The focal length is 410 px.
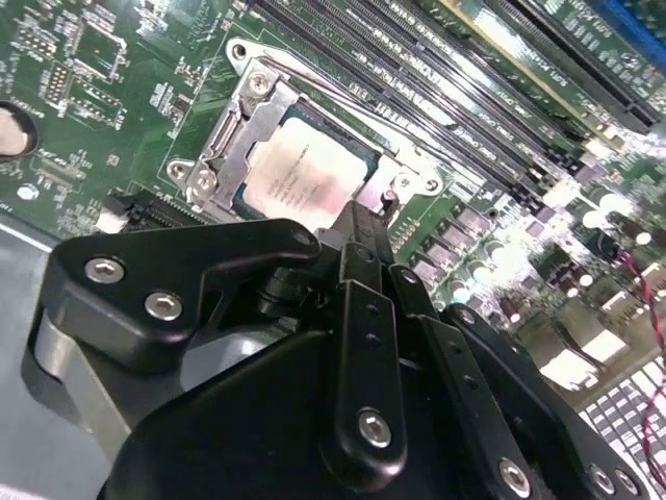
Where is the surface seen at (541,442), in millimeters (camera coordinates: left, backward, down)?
(-47, -92, 44)

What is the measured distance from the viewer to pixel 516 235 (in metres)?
0.192

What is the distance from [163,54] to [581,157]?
6.52 inches

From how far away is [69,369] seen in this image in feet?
0.239

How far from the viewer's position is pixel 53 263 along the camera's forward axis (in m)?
0.070

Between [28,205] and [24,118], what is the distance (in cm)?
4.2

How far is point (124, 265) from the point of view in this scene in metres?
0.076

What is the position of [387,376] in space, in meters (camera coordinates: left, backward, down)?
(-0.011, -0.077, 0.024)

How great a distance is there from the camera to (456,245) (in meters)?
0.187

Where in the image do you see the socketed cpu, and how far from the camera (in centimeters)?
(309, 175), 17.1 centimeters

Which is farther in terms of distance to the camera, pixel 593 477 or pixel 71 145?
pixel 71 145

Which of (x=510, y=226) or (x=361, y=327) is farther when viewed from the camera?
(x=510, y=226)

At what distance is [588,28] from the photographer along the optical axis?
0.496ft

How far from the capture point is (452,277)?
0.203 m

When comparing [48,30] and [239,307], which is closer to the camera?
[239,307]

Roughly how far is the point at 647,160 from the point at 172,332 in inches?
7.89

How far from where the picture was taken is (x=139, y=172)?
7.07 inches

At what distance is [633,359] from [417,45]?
0.167m
